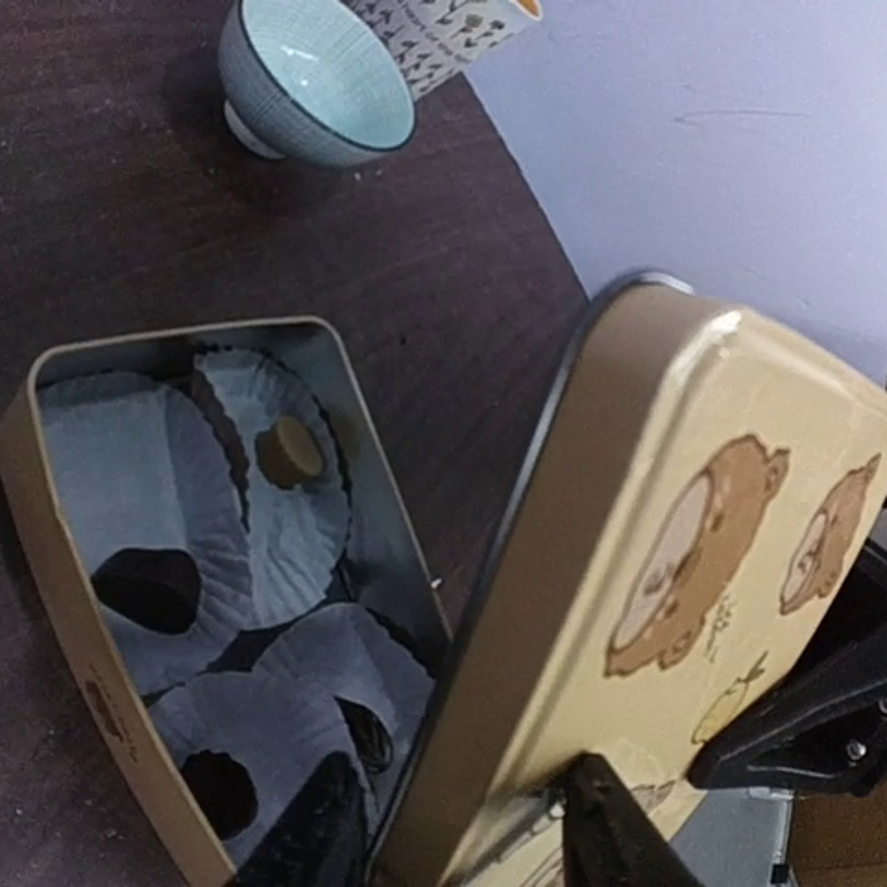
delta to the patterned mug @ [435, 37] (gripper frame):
2 centimeters left / 19 centimeters up / 34 centimeters forward
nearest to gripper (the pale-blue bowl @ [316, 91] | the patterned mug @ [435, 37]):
the pale-blue bowl
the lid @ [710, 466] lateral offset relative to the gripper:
3 centimeters right
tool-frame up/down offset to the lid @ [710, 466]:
6 centimeters up
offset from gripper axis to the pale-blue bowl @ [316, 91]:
8 centimeters left / 15 centimeters up
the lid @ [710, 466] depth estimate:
7 centimeters
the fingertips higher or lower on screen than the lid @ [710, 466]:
lower
